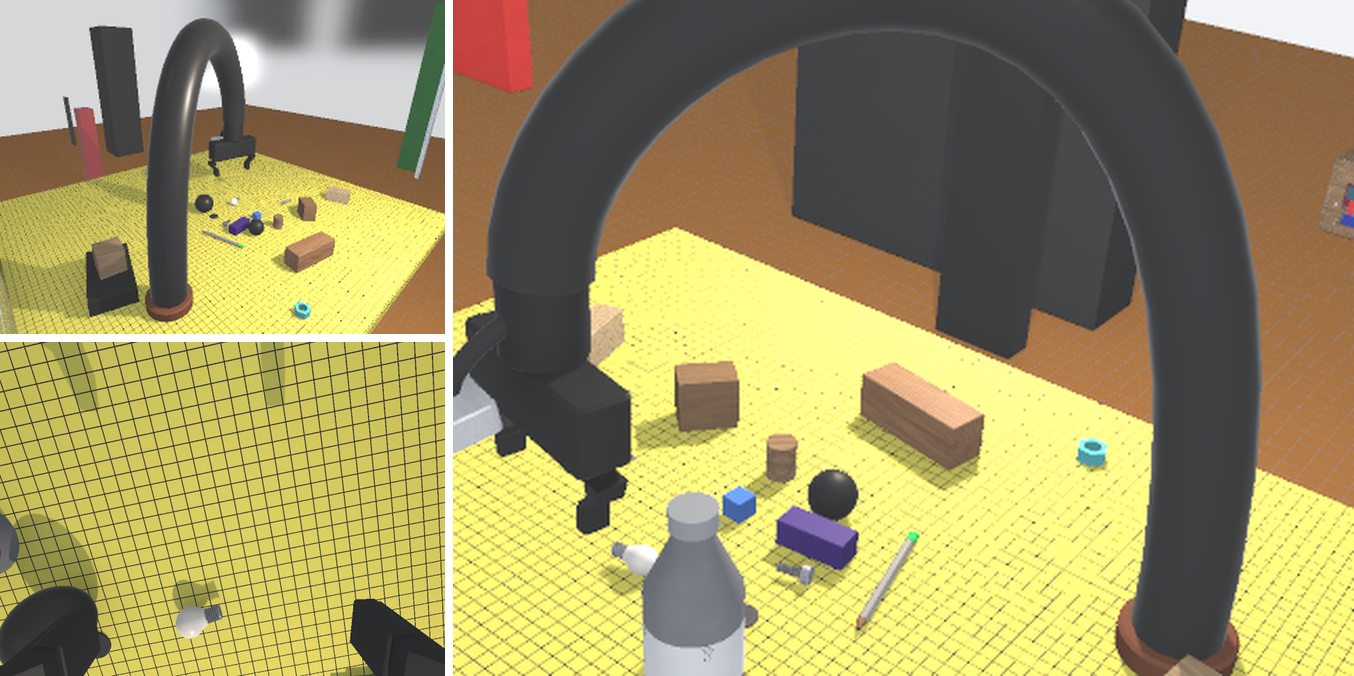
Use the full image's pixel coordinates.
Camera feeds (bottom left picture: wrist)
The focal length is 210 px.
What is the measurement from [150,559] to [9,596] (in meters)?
0.126

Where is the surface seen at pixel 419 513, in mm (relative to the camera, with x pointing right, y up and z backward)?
(163, -3, -173)

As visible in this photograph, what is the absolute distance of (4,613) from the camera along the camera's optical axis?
7.20 inches

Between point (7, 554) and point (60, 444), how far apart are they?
0.097 m

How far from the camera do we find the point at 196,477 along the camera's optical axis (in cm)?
16.6

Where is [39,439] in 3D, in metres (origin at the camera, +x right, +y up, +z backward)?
(-0.140, 0.053, -0.160)

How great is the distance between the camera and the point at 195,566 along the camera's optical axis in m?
0.178

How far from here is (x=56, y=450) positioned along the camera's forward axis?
0.530 ft

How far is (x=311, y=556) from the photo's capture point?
17.8 centimetres

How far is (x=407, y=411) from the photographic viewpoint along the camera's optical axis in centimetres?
16.0

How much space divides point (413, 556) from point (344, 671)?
12.4cm

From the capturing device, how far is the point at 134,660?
0.629ft

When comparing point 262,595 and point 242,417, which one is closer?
point 242,417

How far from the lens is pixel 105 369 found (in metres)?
0.153

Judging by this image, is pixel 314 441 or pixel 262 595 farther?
pixel 262 595

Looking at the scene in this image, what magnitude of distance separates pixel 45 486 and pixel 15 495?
1.01 inches
